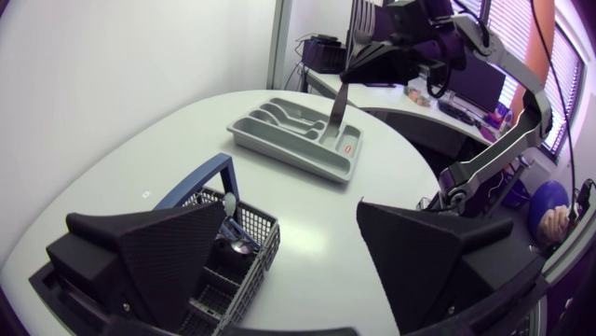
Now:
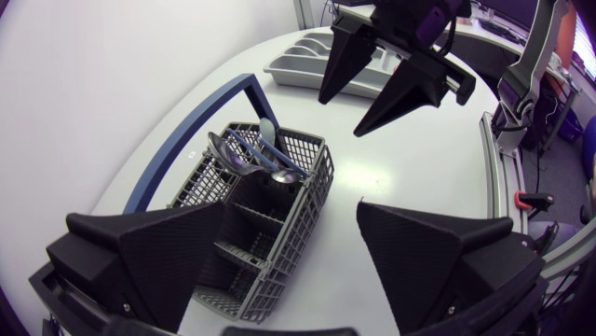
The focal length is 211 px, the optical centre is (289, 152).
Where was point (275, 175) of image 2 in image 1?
[233, 245]
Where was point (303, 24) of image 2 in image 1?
[271, 83]
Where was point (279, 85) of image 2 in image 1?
[238, 145]
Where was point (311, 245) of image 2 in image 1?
[254, 302]
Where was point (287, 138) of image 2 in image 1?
[244, 210]
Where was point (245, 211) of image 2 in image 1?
[204, 270]
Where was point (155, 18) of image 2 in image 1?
[141, 40]
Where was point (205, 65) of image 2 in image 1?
[172, 103]
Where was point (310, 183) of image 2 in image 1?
[263, 256]
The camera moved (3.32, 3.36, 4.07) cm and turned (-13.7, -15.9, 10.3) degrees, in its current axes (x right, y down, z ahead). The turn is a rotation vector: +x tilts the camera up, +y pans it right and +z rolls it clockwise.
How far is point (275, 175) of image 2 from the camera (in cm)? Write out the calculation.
Same point in image 1: (233, 245)
Lens distortion: too large to triangulate
Depth: about 21.9 cm
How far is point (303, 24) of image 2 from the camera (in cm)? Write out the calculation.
Same point in image 1: (271, 83)
Lens distortion: too large to triangulate
Depth: about 86.0 cm
